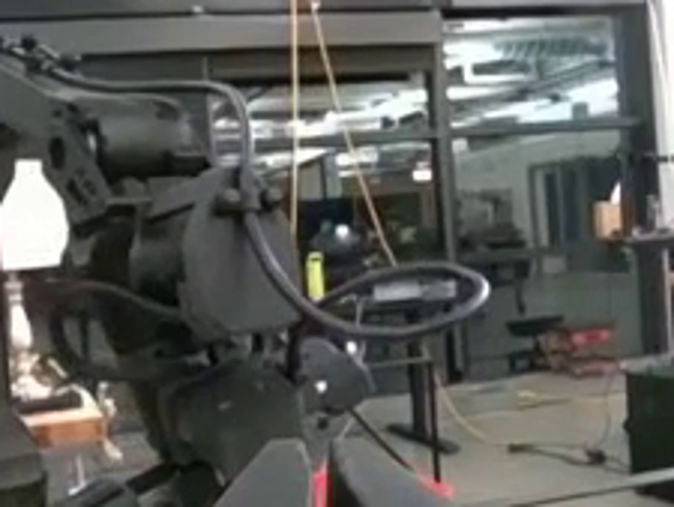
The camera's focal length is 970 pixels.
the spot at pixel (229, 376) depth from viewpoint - 0.461 meters
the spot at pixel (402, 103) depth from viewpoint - 5.338 meters
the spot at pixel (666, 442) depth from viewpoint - 3.668 meters
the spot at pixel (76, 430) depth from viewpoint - 1.542 meters
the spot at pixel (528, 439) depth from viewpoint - 4.495 meters
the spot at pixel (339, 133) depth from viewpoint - 5.215 meters
